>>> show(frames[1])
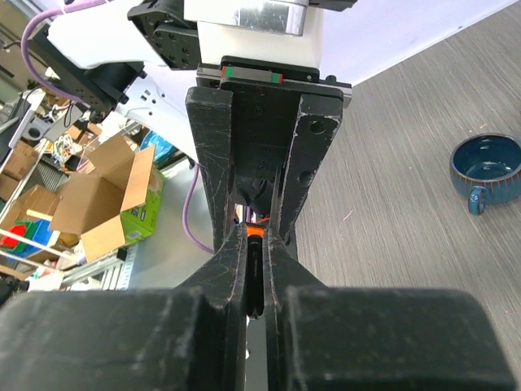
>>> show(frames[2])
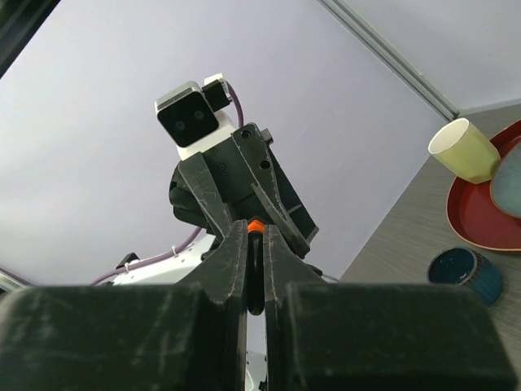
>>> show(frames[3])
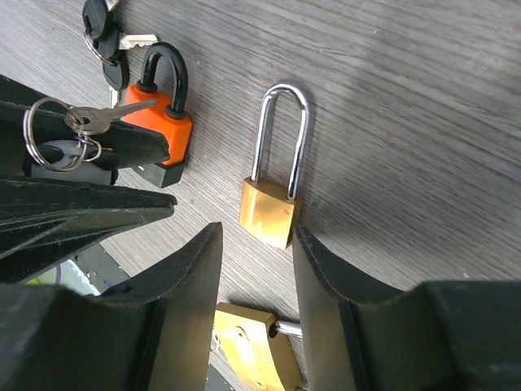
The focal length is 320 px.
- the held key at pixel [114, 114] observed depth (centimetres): 12.4
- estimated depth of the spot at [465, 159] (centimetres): 9.9
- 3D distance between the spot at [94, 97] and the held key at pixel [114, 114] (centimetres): 13.4
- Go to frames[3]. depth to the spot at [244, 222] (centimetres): 15.8
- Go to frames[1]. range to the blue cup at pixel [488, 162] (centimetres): 43.4
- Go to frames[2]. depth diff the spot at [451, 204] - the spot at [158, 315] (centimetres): 57.2
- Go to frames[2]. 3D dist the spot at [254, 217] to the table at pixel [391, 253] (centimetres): 55.2
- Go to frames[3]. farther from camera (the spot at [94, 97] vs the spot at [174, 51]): spot at [94, 97]
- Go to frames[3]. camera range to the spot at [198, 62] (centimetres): 15.4
